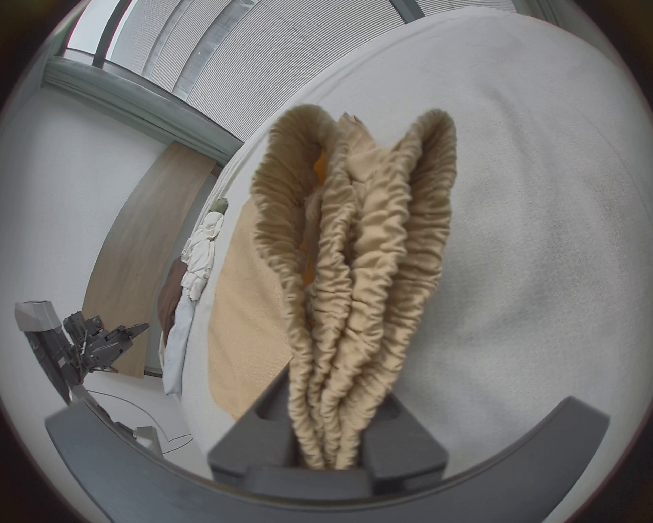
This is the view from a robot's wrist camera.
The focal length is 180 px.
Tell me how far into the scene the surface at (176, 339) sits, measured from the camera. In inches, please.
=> I'd say 14.5 in.
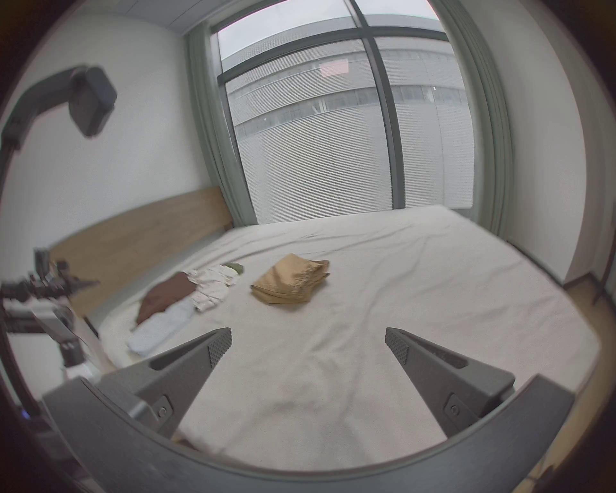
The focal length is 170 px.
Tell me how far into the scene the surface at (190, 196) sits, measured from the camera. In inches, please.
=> I'd say 46.2 in.
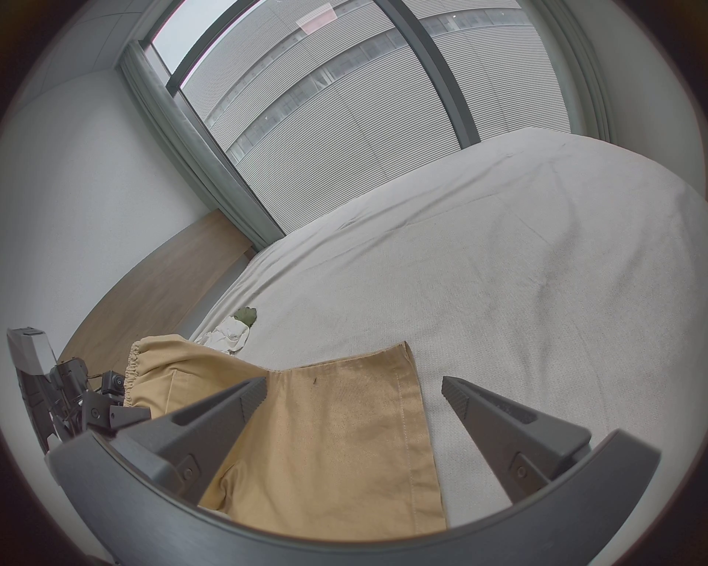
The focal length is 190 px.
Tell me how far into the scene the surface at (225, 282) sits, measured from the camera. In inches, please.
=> I'd say 45.7 in.
